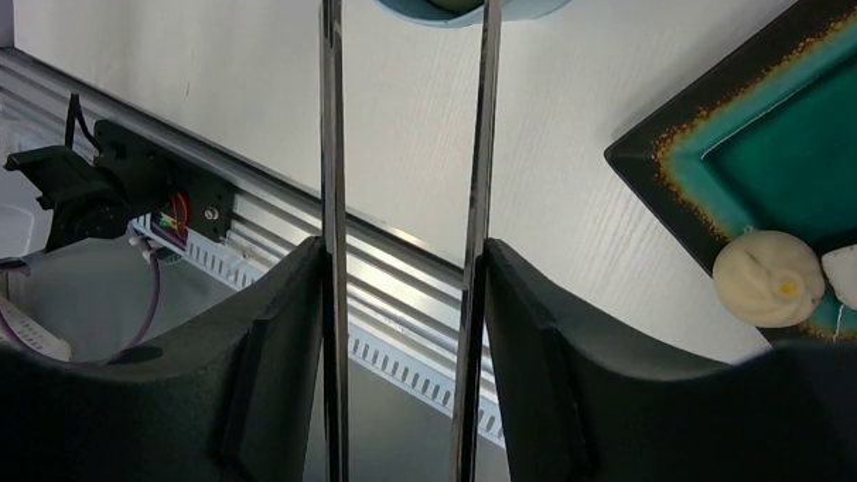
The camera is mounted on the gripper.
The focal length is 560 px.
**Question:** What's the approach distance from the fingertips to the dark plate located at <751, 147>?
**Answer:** approximately 5.8in

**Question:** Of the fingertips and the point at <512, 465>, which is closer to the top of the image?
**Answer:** the fingertips

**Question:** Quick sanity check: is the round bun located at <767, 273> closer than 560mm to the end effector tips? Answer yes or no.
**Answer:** yes

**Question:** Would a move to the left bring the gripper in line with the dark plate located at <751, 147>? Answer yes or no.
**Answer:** no

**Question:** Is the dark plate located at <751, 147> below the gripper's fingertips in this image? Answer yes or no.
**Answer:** no

